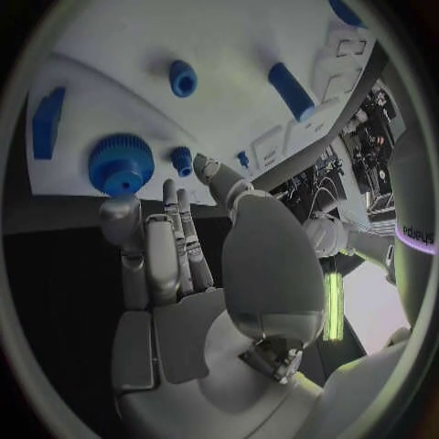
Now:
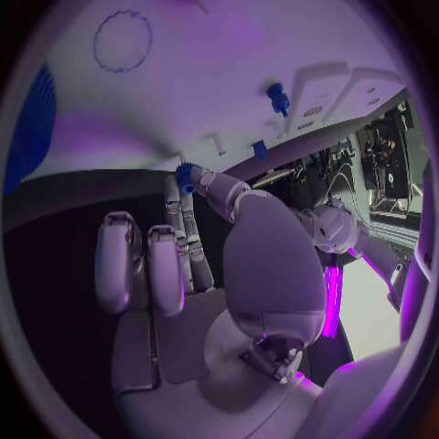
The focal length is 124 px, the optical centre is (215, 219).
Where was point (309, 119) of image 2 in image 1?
[271, 158]
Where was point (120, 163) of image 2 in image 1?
[159, 198]
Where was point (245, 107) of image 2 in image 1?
[226, 165]
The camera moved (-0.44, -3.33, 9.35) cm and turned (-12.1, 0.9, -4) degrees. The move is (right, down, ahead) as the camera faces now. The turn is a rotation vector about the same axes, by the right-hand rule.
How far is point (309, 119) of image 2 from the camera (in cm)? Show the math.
Same point in image 1: (271, 158)
Lens distortion: too large to triangulate
Depth ≈ 11.9 cm
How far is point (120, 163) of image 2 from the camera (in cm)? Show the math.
Same point in image 1: (159, 198)
Lens distortion: too large to triangulate
Depth ≈ 9.3 cm
